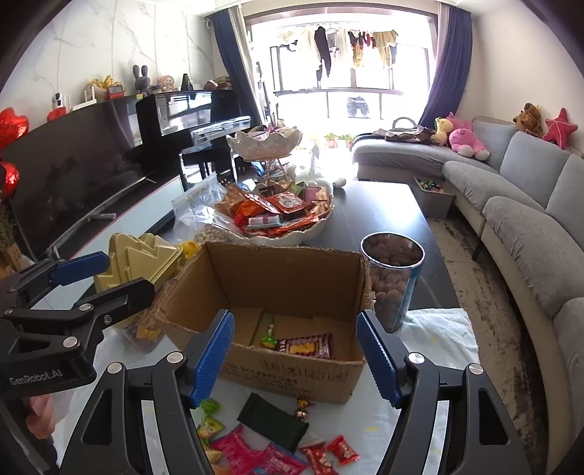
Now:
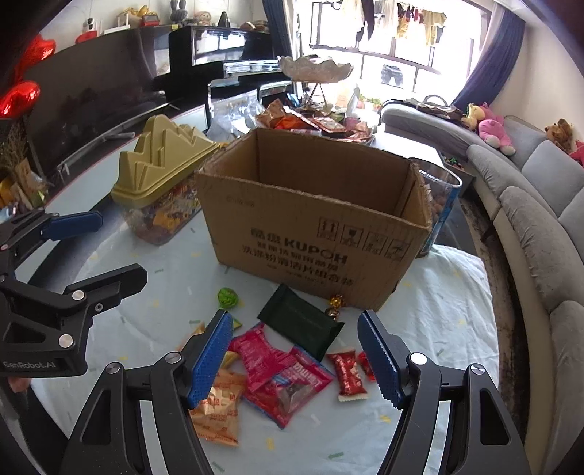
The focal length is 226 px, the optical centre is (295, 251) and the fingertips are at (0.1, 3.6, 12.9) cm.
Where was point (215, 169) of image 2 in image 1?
[171, 304]
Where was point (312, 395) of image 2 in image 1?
out of view
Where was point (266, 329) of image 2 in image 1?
[245, 431]
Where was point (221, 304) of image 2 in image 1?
[205, 412]
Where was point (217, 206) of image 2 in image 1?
[179, 341]
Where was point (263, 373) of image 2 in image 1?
[244, 467]
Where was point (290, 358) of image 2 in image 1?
[266, 454]
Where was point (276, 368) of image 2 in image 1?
[254, 463]
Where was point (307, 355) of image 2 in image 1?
[282, 449]
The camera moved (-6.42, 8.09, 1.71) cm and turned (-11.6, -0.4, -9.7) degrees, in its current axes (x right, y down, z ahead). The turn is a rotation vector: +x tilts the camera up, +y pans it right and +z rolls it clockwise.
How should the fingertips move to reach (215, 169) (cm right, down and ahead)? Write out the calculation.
Match in image 1: (171, 304)
Lens distortion: too large to triangulate
Depth: about 23.3 cm
Right of the camera: about -9.1 cm
Down from the camera: about -9.3 cm
From the fingertips = (right, down, depth) - fingertips = (-9.1, -9.3, 23.3) - (0.1, 3.6, 12.9) = (-9.2, -12.9, 10.4) cm
Would closing now pinch that exact spot? no
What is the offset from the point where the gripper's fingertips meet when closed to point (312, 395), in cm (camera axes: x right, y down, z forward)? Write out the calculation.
Match in image 1: out of view, so can't triangulate
Depth: about 19.1 cm
Right of the camera: about 1.8 cm
Down from the camera: about 14.2 cm
From the fingertips = (right, down, depth) - fingertips = (1.8, 14.2, 19.1) - (0.1, 3.6, 12.9) = (1.7, 10.6, 6.2) cm
Would closing now pinch that exact spot? no
